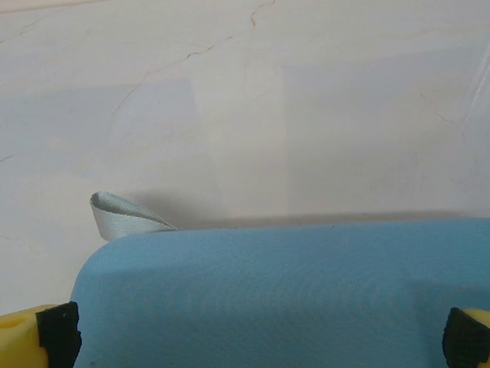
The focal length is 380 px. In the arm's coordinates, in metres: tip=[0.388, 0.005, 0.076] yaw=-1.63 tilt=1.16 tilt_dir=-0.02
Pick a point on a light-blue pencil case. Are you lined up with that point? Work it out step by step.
Light-blue pencil case: at (315, 315)
Spot straight below the gripper: (267, 354)
Offset right in the image ≈ 0.015 m
Offset up in the image ≈ 0.011 m
Image right, in the arm's axes = (cos(yaw), sin(yaw)) = (cos(-1.63), sin(-1.63)) = (-0.059, -0.998)
Image up, in the arm's axes = (-sin(yaw), cos(yaw)) = (0.998, -0.059)
Move = offset right × image right + offset up × image up = 0.015 × (-0.059, -0.998) + 0.011 × (0.998, -0.059) = (0.010, -0.016) m
Target = tip + move = (0.388, 0.005) + (0.010, -0.016) = (0.398, -0.011) m
Distance to move = √(0.010² + (-0.016)²) = 0.019 m
Lined up (within 0.02 m)? 0.019 < 0.02, so yes
